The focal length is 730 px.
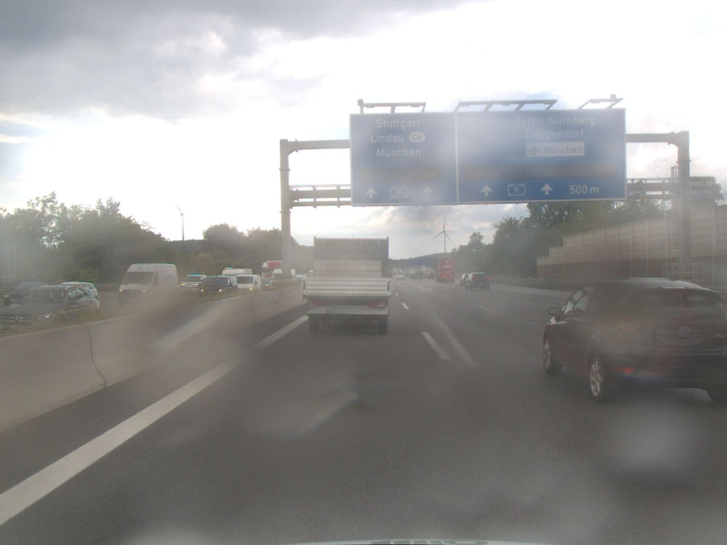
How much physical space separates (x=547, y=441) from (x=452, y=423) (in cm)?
113

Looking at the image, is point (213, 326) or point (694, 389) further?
point (213, 326)

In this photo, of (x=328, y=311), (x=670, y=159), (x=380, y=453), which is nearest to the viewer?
(x=380, y=453)

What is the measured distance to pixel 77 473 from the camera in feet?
18.7

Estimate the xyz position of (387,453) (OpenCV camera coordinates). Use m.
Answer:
(0.20, 1.47, 6.27)

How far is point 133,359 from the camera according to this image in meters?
10.9

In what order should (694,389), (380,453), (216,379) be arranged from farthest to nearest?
(216,379) > (694,389) > (380,453)

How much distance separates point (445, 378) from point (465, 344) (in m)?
5.34

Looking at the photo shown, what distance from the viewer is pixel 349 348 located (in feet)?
50.0

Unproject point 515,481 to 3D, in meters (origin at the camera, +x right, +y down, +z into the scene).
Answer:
(1.14, 1.49, 5.45)

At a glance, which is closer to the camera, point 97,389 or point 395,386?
point 97,389

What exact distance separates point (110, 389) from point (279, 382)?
7.24 ft

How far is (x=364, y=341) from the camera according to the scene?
16.5 metres

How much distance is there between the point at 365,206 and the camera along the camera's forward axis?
149 ft

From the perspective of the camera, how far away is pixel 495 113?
4506cm

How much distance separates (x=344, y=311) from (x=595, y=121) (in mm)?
34112

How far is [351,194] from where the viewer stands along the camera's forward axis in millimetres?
47495

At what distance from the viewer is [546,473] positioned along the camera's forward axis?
5.73m

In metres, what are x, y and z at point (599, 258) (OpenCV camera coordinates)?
(23.62, -1.35, 72.53)

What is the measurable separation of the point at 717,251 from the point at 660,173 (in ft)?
23.6

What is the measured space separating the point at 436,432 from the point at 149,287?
4077 cm

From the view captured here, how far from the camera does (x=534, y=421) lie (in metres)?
7.65

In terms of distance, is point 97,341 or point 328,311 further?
point 328,311
